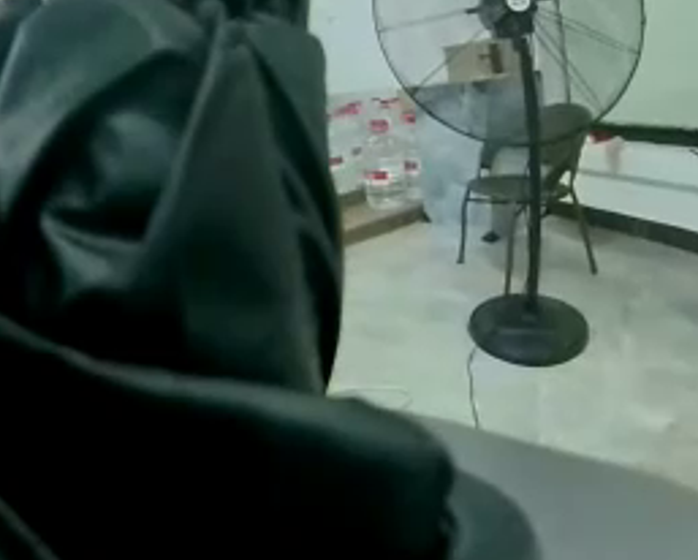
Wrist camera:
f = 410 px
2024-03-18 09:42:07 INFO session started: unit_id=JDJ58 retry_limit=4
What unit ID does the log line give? The unit ID is JDJ58.
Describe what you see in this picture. Dark, shiny folded material and a dark shape fill the left foreground, with a standing fan, a chair and clear bottles with red labels in the room behind.
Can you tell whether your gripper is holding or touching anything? It isn't clear, as dark shapes fill the foreground and no gripper fingers can be made out for certain.
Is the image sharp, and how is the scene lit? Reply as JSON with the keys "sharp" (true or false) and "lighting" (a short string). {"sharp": false, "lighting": "indoor light with a greenish tint, foreground dark"}
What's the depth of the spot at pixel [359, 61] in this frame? 3.29 m.
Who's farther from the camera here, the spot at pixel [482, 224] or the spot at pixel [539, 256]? The spot at pixel [482, 224].
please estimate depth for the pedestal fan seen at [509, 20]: 1.10 m.
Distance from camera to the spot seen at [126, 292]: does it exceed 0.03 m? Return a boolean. True
